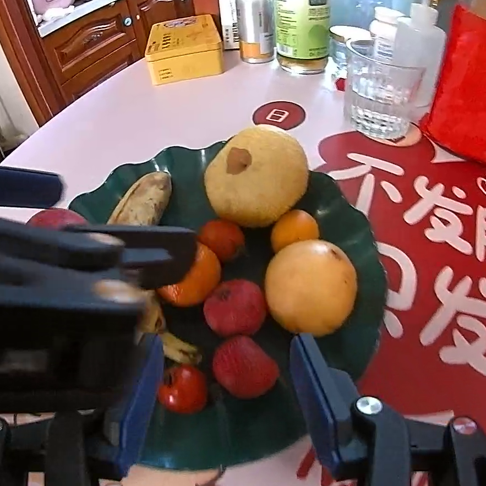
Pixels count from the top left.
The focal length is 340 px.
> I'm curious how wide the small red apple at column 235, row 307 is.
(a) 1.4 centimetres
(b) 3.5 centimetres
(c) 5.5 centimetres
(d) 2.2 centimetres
(b)
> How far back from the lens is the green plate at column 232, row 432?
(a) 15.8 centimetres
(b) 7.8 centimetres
(a)
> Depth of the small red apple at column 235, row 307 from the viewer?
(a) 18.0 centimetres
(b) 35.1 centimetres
(a)
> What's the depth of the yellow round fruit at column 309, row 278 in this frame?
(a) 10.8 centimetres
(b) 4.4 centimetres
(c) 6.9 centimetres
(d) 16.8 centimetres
(d)
